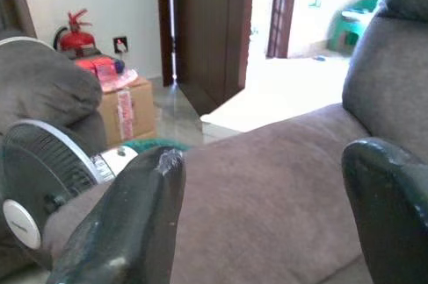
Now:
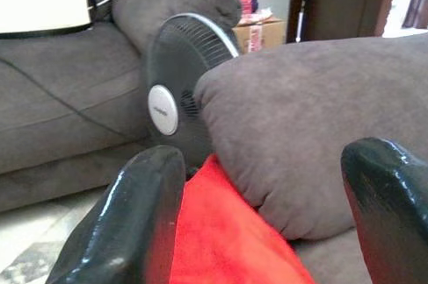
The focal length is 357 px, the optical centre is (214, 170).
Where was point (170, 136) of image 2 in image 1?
[34, 249]
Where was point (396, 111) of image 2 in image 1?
[244, 243]
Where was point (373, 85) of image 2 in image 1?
[220, 220]
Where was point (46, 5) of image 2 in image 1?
out of view
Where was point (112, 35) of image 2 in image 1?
out of view
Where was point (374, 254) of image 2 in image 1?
on the gripper
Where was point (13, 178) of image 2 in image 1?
out of view
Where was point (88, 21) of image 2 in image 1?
out of view
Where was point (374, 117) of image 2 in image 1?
[224, 256]
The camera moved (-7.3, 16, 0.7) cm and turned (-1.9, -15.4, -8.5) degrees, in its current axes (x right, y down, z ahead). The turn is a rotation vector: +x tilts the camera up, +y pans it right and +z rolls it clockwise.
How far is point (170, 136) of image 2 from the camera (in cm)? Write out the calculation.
Match in image 1: (34, 249)
Lens distortion: small
With the camera's turn undone = (34, 249) rotated by (1.9, 15.4, 8.5) degrees = (135, 212)
Shift in y = 212 - 136 = 76 px
Pixels from centre = 212 - 170 = 42 px
Depth = (focal length * move down - pixels from centre * move ahead) / shift = (357 * 16 - 42 * 0.7) / 76 = (5712 - 29.4) / 76 = 5682.6 / 76 = 74.8 cm
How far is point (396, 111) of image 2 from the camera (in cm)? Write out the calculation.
Match in image 1: (244, 243)
Lens distortion: small
With the camera's turn undone = (244, 243) rotated by (1.9, 15.4, 8.5) degrees = (333, 246)
Shift in y = 246 - 111 = 135 px
Pixels from centre = 246 - 170 = 76 px
Depth = (focal length * move down - pixels from centre * move ahead) / shift = (357 * 16 - 76 * 0.7) / 135 = (5712 - 53.2) / 135 = 5658.8 / 135 = 41.9 cm
